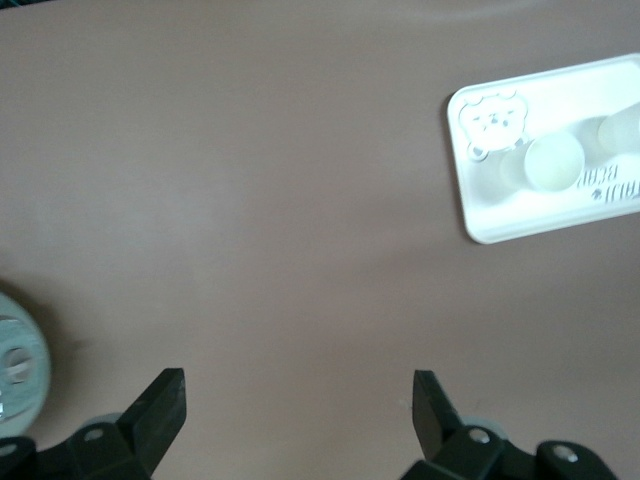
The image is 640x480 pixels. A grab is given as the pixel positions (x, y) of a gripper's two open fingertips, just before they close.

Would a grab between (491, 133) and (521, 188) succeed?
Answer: No

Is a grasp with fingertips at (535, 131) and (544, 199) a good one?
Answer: Yes

